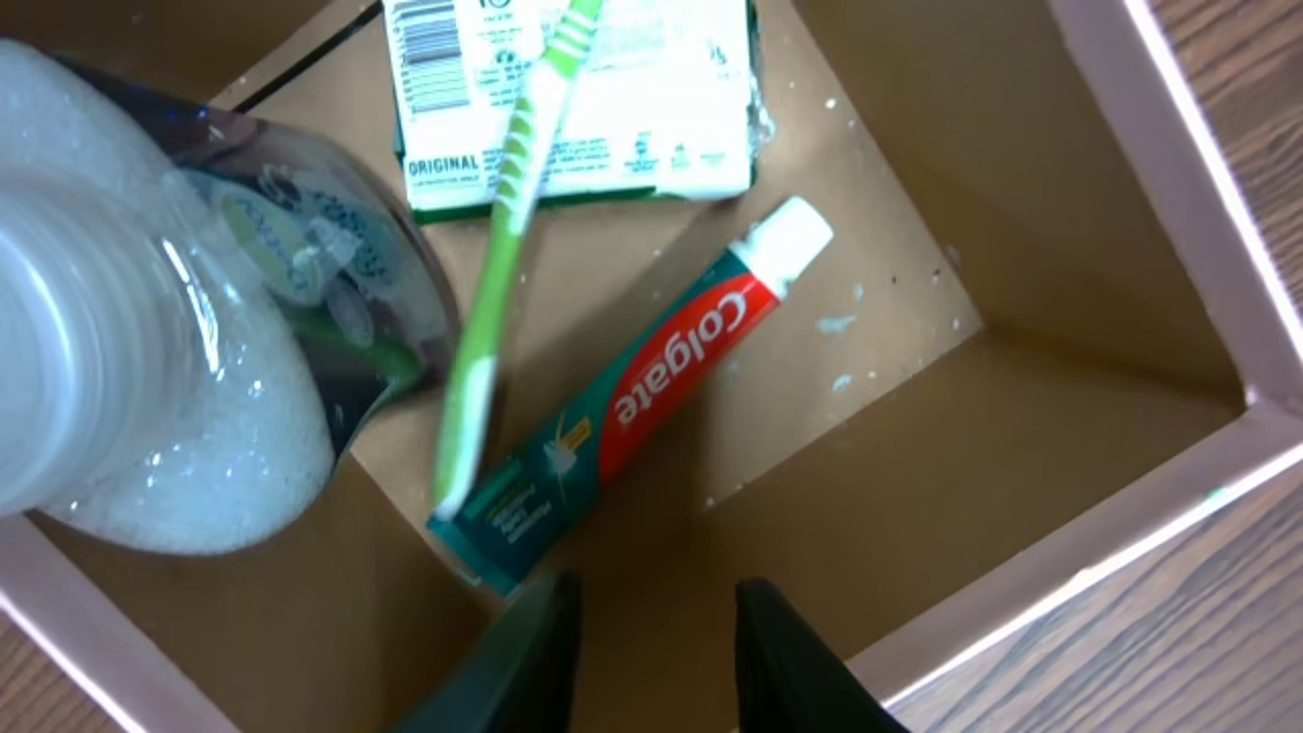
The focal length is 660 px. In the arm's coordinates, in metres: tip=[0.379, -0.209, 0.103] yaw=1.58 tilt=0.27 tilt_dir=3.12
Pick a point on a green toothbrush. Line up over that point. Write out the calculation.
Green toothbrush: at (544, 94)
Spot straight below the gripper: (647, 426)
Offset right in the image ≈ -0.025 m
Offset up in the image ≈ 0.084 m
Image right, in the arm's axes = (cos(yaw), sin(yaw)) = (cos(1.58), sin(1.58)) = (-0.009, 1.000)
Image up, in the arm's axes = (-sin(yaw), cos(yaw)) = (-1.000, -0.009)
Move = offset right × image right + offset up × image up = -0.025 × (-0.009, 1.000) + 0.084 × (-1.000, -0.009) = (-0.084, -0.026) m
New position = tip + move = (0.379, -0.209) + (-0.084, -0.026) = (0.295, -0.235) m
Distance to move = √((-0.084)² + (-0.026)²) = 0.088 m
Lined up before the move (within 0.02 m)? 0.088 ≥ 0.02, so no
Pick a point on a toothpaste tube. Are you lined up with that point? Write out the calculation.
Toothpaste tube: at (532, 497)
Spot straight below the gripper: (647, 426)
Offset right in the image ≈ -0.033 m
Offset up in the image ≈ -0.023 m
Image right, in the arm's axes = (cos(yaw), sin(yaw)) = (cos(1.58), sin(1.58)) = (-0.009, 1.000)
Image up, in the arm's axes = (-sin(yaw), cos(yaw)) = (-1.000, -0.009)
Move = offset right × image right + offset up × image up = -0.033 × (-0.009, 1.000) + (-0.023) × (-1.000, -0.009) = (0.023, -0.033) m
New position = tip + move = (0.379, -0.209) + (0.023, -0.033) = (0.402, -0.242) m
Distance to move = √(0.023² + (-0.033)²) = 0.040 m
Lined up (within 0.02 m)? 0.040 ≥ 0.02, so no
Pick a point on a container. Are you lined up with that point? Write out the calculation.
Container: at (1010, 393)
Spot straight below the gripper: (647, 426)
Offset right in the image ≈ 0.089 m
Offset up in the image ≈ 0.016 m
Image right, in the arm's axes = (cos(yaw), sin(yaw)) = (cos(1.58), sin(1.58)) = (-0.009, 1.000)
Image up, in the arm's axes = (-sin(yaw), cos(yaw)) = (-1.000, -0.009)
Move = offset right × image right + offset up × image up = 0.089 × (-0.009, 1.000) + 0.016 × (-1.000, -0.009) = (-0.017, 0.089) m
New position = tip + move = (0.379, -0.209) + (-0.017, 0.089) = (0.362, -0.120) m
Distance to move = √((-0.017)² + 0.089²) = 0.091 m
Lined up (within 0.02 m)? 0.091 ≥ 0.02, so no
